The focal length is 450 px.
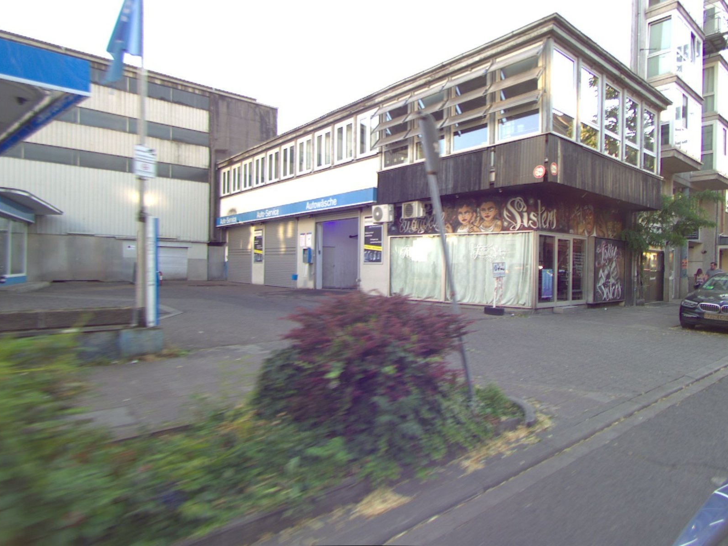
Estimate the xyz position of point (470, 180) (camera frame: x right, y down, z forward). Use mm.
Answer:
(3043, -2547, 12913)

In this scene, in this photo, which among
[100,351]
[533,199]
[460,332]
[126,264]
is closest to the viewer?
[100,351]

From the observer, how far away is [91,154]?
76.3ft

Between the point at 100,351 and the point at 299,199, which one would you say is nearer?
the point at 100,351

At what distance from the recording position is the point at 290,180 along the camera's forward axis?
20914mm

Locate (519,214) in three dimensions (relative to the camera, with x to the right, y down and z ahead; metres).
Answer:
(4.60, -1.68, 13.36)

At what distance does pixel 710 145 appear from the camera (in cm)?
2171

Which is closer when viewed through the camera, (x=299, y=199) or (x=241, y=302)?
(x=241, y=302)

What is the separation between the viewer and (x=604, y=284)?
51.1 feet

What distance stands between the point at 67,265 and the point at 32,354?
66.7 feet

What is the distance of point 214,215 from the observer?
89.3ft

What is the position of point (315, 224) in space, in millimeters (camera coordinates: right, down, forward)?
(-2127, -2055, 20078)

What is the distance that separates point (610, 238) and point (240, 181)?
1846cm

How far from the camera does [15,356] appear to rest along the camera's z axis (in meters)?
5.36

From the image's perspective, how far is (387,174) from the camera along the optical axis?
15678 millimetres

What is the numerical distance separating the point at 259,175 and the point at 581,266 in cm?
1586

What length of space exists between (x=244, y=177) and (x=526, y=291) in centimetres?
1724

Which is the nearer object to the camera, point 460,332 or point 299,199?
point 460,332

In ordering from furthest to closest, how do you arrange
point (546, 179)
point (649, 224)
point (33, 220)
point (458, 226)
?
point (33, 220) → point (649, 224) → point (458, 226) → point (546, 179)

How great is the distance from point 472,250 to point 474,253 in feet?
0.50

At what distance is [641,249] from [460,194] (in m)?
8.19

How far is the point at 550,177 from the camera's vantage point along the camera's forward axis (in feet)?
36.8

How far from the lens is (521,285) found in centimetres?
1344
